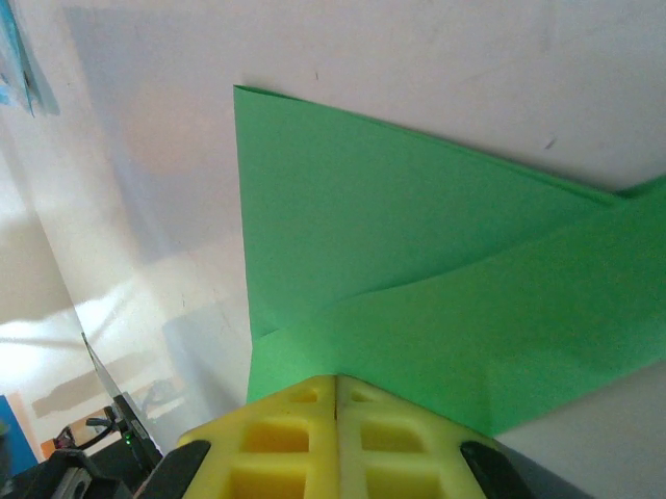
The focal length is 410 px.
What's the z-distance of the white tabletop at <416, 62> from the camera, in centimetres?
I'd estimate 5.4 cm.
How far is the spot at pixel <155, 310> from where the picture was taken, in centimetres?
21.6 cm from the camera.
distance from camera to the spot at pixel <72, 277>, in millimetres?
About 515 mm from the camera.
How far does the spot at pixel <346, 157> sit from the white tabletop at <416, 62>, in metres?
I'd say 0.020 m.
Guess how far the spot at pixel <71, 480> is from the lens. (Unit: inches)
That's 5.8 in.
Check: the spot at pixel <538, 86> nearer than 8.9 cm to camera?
Yes.
